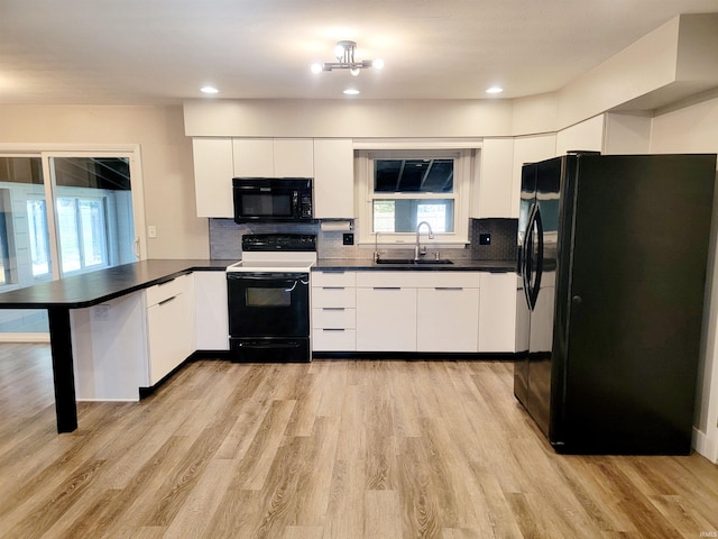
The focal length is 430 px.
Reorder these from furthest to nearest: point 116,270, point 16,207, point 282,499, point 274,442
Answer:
point 16,207
point 116,270
point 274,442
point 282,499

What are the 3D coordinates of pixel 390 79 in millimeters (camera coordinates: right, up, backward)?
(244, 1449, -3281)

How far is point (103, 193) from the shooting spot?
438cm

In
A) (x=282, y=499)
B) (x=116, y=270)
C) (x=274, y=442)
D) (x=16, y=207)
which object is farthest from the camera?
(x=16, y=207)

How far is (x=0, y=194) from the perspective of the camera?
4.34 metres

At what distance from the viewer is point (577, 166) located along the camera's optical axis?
2264 mm

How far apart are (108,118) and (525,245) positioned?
4022 millimetres

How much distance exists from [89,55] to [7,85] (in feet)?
4.31

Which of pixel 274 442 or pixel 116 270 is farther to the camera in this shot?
pixel 116 270

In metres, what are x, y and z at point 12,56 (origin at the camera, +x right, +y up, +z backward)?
(-2.26, 1.39, -2.82)

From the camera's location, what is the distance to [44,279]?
4.45 metres

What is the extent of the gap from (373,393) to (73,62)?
3136 mm

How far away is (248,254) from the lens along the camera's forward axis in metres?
4.32

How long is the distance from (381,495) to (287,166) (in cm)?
292

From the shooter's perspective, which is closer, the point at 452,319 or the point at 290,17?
the point at 290,17

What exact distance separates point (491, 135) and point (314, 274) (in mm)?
2069

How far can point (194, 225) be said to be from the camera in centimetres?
437

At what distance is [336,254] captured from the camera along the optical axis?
4.40 metres

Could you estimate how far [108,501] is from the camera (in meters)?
2.05

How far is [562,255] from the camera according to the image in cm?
236

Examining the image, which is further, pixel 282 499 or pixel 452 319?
pixel 452 319

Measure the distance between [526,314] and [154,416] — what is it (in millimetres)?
2601

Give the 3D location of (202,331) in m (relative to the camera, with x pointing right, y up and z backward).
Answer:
(-1.44, -0.57, -3.96)
